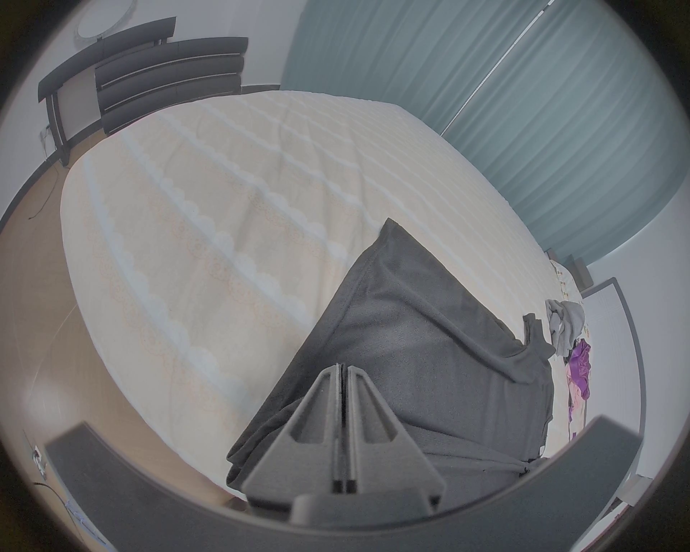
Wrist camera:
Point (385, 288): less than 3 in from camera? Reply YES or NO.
NO.
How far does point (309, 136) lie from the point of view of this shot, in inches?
Somewhere near 10.9 in.
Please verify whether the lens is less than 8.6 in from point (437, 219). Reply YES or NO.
NO.
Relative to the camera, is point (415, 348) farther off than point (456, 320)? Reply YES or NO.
NO.
